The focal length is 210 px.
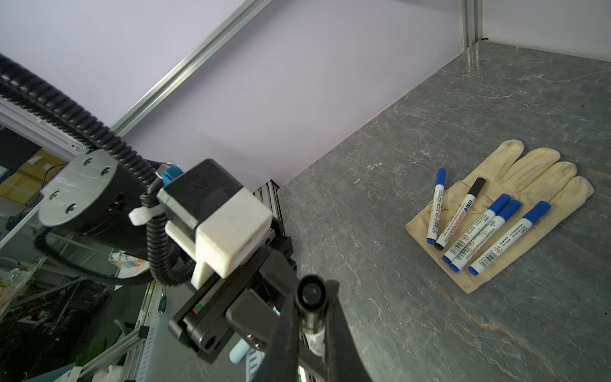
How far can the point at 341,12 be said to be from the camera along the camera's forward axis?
514 millimetres

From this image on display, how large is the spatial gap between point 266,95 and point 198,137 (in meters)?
0.221

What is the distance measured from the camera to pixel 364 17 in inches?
20.92

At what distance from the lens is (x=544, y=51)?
45.8 cm

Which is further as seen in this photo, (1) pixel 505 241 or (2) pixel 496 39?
(2) pixel 496 39

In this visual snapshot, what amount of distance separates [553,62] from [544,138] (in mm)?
197

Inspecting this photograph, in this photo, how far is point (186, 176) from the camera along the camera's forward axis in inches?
4.03

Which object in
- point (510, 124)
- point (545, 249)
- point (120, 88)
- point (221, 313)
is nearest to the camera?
point (221, 313)

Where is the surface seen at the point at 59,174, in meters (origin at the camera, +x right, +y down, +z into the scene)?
(-0.173, -0.006, 0.148)

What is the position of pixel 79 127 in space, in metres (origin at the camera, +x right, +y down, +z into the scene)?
(-0.106, -0.024, 0.098)

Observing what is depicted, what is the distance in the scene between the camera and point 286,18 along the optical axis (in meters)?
0.494

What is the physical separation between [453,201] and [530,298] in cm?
15.3

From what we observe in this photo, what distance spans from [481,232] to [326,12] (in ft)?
1.747

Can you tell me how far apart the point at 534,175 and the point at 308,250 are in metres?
0.421

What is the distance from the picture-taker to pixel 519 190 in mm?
335

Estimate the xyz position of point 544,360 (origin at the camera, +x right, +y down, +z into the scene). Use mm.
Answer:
(266, 187, 242)

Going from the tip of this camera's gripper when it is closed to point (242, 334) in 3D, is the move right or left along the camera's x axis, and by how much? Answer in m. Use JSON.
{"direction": "left", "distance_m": 0.045}

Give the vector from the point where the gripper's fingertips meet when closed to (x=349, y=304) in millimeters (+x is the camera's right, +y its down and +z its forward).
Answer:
(74, 152, 292)

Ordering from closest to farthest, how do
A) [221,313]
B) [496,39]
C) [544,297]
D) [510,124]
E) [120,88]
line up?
[221,313] < [544,297] < [510,124] < [120,88] < [496,39]

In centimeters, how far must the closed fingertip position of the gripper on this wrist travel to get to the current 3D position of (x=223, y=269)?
4.1

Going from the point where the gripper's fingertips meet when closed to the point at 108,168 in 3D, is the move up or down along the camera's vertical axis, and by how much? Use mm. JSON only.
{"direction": "up", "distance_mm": 60}

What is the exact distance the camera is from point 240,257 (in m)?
0.101

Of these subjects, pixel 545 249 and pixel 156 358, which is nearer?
pixel 545 249

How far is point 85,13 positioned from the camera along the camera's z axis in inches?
15.98

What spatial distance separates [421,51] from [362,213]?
18.79 inches

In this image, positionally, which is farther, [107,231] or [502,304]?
[502,304]

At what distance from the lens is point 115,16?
41.8cm
